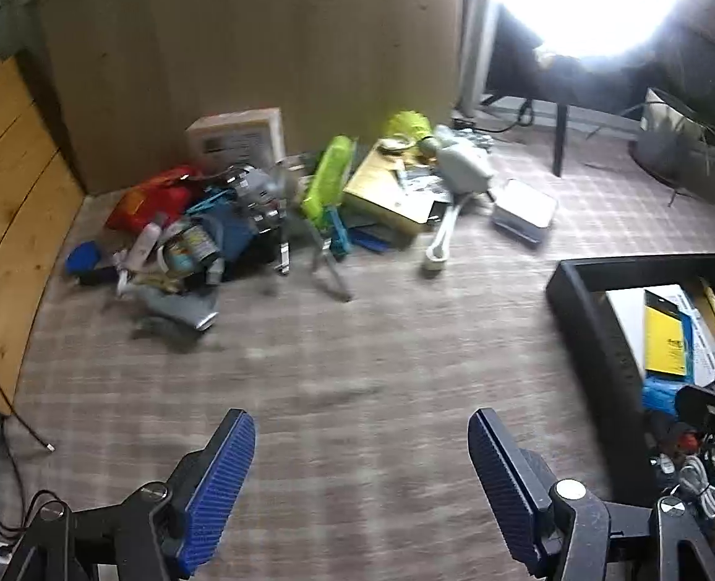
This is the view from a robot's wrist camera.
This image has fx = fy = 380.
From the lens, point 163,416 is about 27.3 centimeters away.
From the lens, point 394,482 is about 25.1 centimeters away.
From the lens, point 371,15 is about 34.1 centimeters away.
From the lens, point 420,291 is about 35.2 centimeters away.
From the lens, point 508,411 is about 28.2 centimeters away.
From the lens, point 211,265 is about 34.0 centimeters away.
